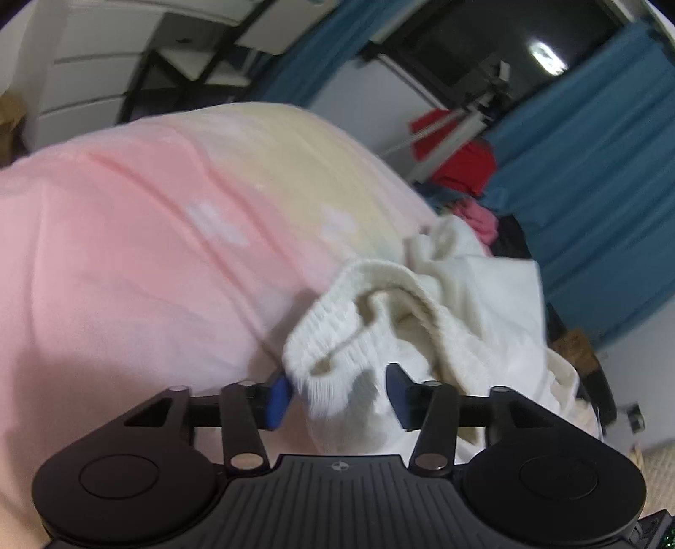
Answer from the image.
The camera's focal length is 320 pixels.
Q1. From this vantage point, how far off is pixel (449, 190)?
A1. 137.1 cm

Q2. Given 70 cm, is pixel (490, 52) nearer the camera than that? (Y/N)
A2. N

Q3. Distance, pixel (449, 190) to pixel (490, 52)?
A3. 89.6 cm

